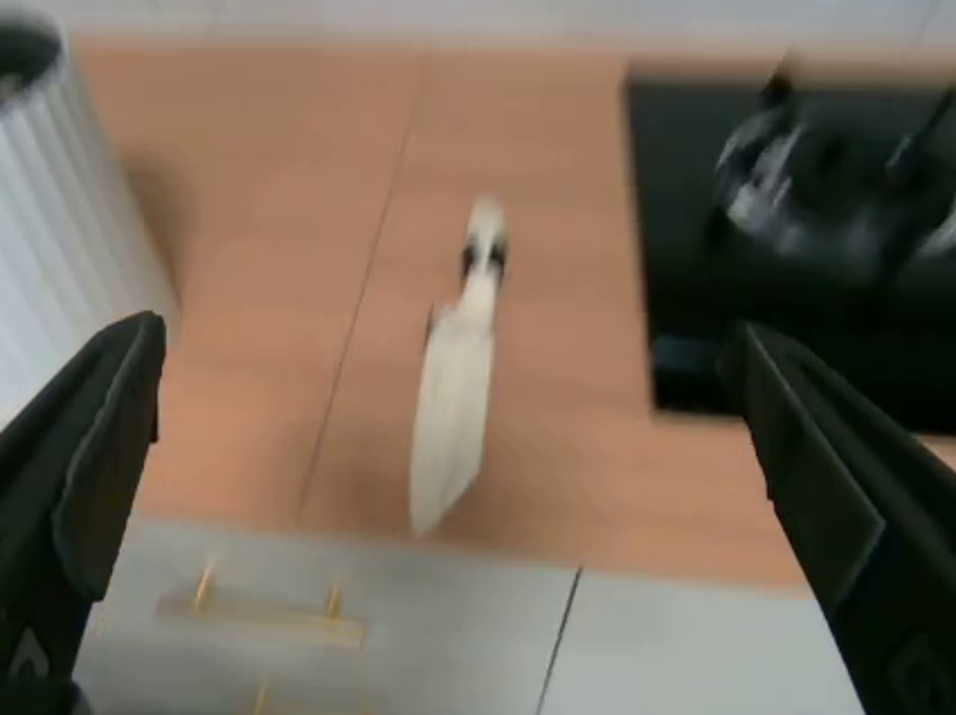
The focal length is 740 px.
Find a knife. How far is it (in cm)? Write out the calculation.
Location: (451, 403)
Edges: (423, 363), (492, 372)
Apparent size = sqrt((492 - 423)^2 + (372 - 363)^2) = 70 px
Physical size: about 4.4 cm
Distance = focal length * physical size / apparent size = 740 * 4.4 / 70 = 46.5 cm
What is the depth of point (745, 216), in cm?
55.6
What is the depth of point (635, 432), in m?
0.436
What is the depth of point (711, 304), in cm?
50.1
